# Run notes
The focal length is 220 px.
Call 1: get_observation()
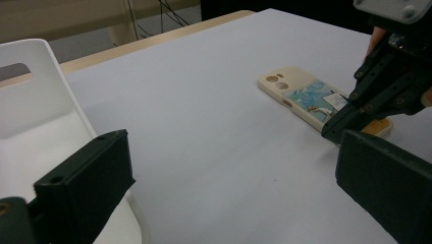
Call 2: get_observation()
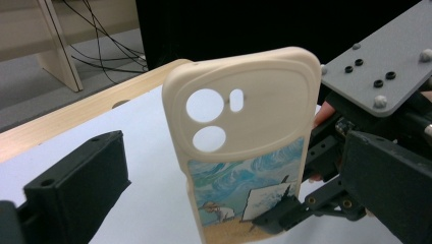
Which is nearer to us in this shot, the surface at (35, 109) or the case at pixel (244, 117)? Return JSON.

{"value": "case at pixel (244, 117)"}

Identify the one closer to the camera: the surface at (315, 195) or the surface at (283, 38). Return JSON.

{"value": "surface at (315, 195)"}

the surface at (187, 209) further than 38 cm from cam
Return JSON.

{"value": false}

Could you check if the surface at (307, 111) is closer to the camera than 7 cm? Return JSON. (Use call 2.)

{"value": false}

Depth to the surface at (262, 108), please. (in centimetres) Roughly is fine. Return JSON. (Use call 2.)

{"value_cm": 11}

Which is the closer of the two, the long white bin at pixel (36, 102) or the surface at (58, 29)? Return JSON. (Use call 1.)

{"value": "long white bin at pixel (36, 102)"}

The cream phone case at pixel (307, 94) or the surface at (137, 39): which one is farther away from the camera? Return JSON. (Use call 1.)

{"value": "surface at (137, 39)"}

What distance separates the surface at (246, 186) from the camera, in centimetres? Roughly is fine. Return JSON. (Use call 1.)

{"value_cm": 21}

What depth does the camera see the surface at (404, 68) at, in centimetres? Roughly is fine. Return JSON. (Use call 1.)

{"value_cm": 19}

